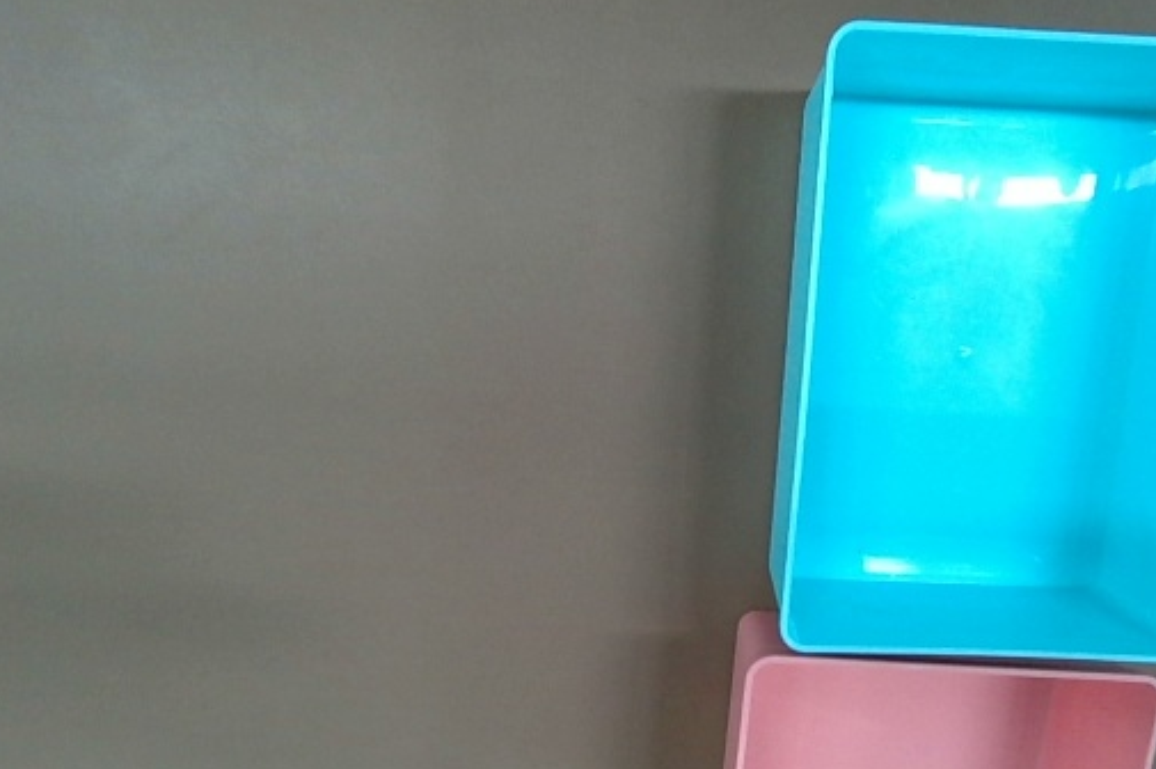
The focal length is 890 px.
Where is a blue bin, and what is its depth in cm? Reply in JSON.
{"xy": [1040, 225], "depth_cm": 53.3}
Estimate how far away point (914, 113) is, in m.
0.518
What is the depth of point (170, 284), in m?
0.530
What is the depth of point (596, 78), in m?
0.509
